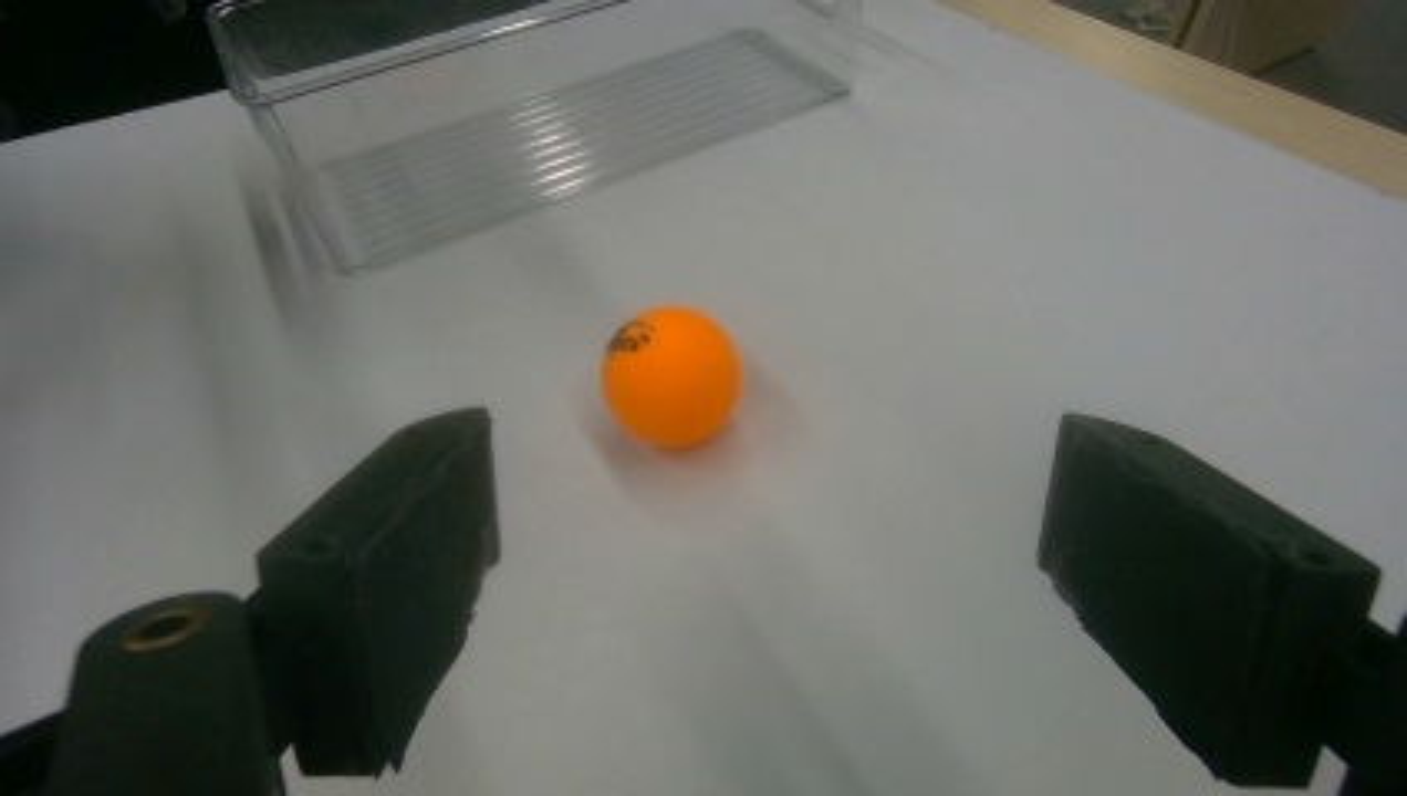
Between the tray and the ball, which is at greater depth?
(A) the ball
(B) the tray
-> B
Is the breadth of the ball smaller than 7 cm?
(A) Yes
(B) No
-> A
